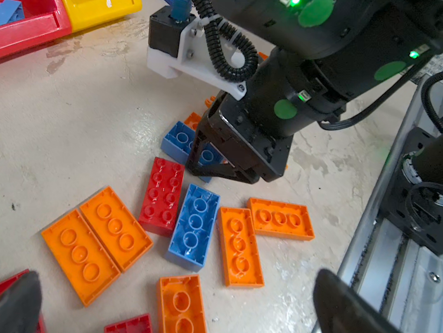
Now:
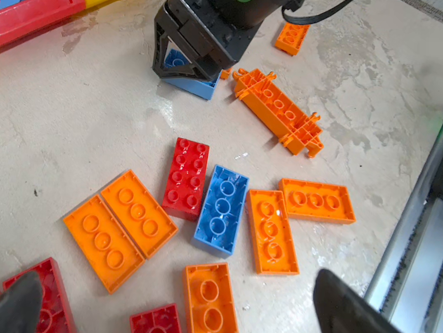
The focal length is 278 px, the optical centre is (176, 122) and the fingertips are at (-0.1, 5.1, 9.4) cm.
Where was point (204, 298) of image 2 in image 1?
[176, 308]
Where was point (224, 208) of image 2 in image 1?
[197, 223]
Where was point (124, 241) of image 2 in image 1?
[101, 254]
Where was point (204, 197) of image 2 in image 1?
[179, 213]
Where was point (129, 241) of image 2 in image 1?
[105, 254]
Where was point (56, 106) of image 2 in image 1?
[37, 123]
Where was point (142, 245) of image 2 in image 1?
[118, 258]
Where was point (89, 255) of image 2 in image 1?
[66, 268]
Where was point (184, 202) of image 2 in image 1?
[160, 218]
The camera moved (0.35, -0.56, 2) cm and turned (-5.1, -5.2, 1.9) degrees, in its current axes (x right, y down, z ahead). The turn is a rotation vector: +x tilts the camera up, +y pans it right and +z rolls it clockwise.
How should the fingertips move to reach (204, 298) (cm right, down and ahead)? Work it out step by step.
Same point in image 1: (176, 308)
Lens distortion: small
Corrected for the turn = (176, 308) rotated by (5.1, 5.2, -1.9) degrees = (206, 274)
Parallax in y = 274 - 298 = -24 px
Pixels from centre = 274 - 122 = 152 px
Depth = (focal length * move down - pixels from centre * move ahead) / parallax = (278 * (-0.56) - 152 * 2) / (-24) = (-155.68 - 304) / (-24) = -459.68 / (-24) = 19.2 cm
Right of the camera ~ 1.9 cm
Down from the camera ~ 11.4 cm
From the fingertips = (right, down, depth) - fingertips = (1.9, 11.4, 19.2) - (-0.1, 5.1, 9.4) = (2.0, 6.3, 9.8) cm
Is that point where the fingertips would close? no
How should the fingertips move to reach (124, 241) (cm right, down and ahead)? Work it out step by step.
Same point in image 1: (101, 254)
Lens distortion: small
Corrected for the turn = (101, 254) rotated by (5.1, 5.2, -1.9) degrees = (133, 225)
Parallax in y = 225 - 241 = -16 px
Pixels from centre = 225 - 122 = 103 px
Depth = (focal length * move down - pixels from centre * move ahead) / parallax = (278 * (-0.56) - 103 * 2) / (-16) = (-155.68 - 206) / (-16) = -361.68 / (-16) = 22.6 cm
Right of the camera ~ -4.3 cm
Down from the camera ~ 9.1 cm
From the fingertips = (right, down, depth) - fingertips = (-4.3, 9.1, 22.6) - (-0.1, 5.1, 9.4) = (-4.2, 4.0, 13.2) cm
Is that point where the fingertips would close? no
